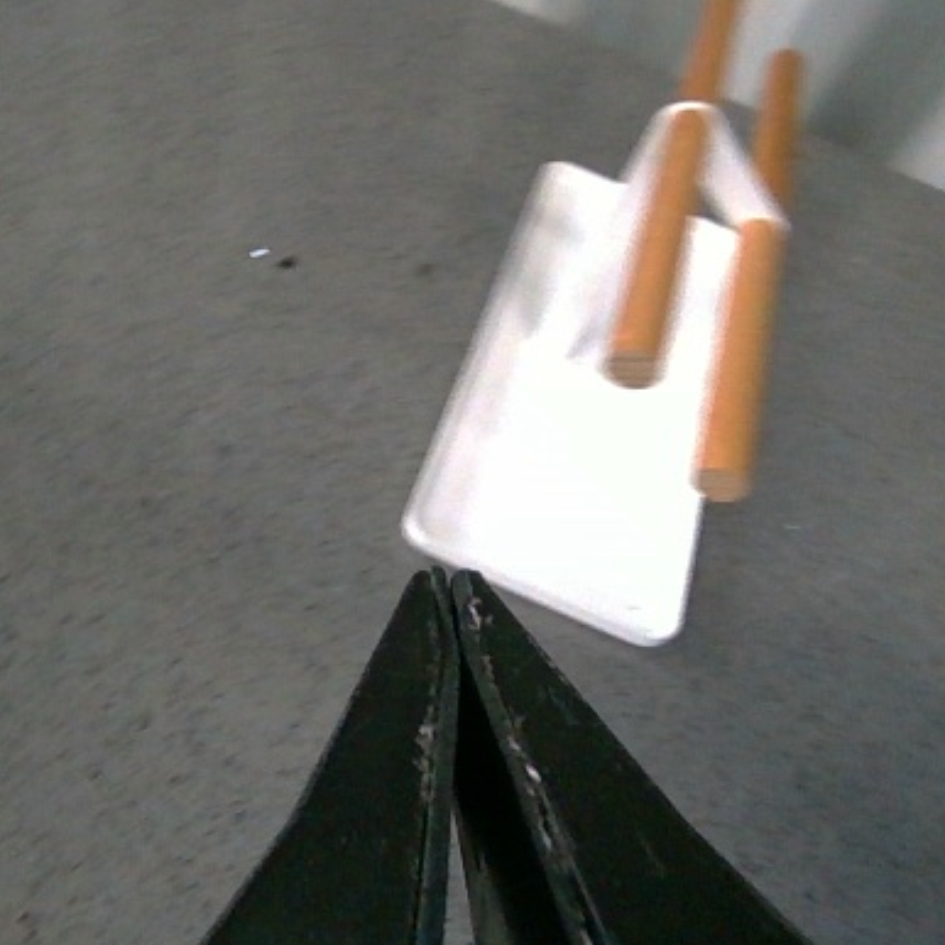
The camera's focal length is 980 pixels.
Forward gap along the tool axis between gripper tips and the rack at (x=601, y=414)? 282 mm
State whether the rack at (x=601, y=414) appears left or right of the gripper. right
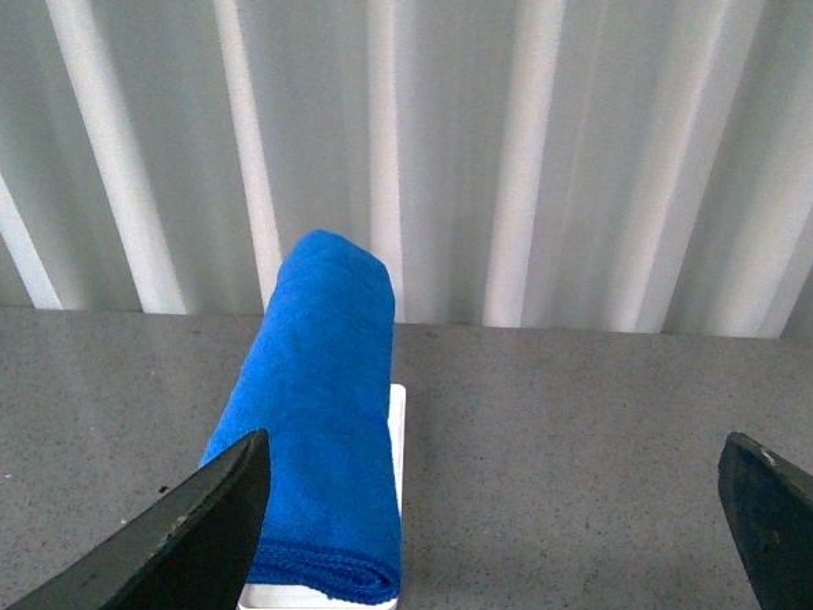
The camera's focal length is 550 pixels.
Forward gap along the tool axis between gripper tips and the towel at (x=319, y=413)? 161 mm
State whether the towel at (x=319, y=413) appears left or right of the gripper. left
